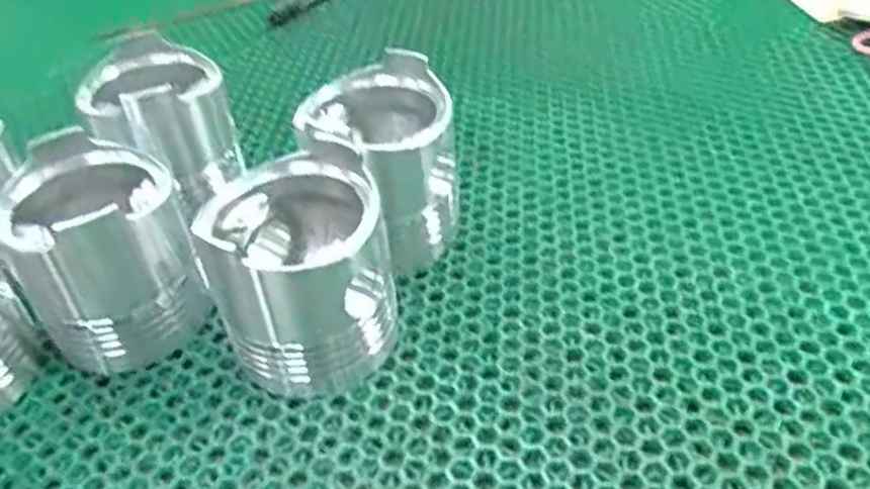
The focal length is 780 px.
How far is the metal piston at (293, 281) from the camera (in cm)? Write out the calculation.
Endpoints: (260, 165), (354, 386)
True size ≈ 11.8 cm
Size in pixels = √((354 - 260)² + (386 - 165)²) = 240 px
Depth = focal length · true size / size in pixels = 780 · 11.8 / 240 = 38.4 cm
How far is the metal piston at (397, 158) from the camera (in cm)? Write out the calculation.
Endpoints: (319, 88), (446, 252)
True size ≈ 11.8 cm
Size in pixels = √((446 - 319)² + (252 - 88)²) = 207 px
Depth = focal length · true size / size in pixels = 780 · 11.8 / 207 = 44.5 cm
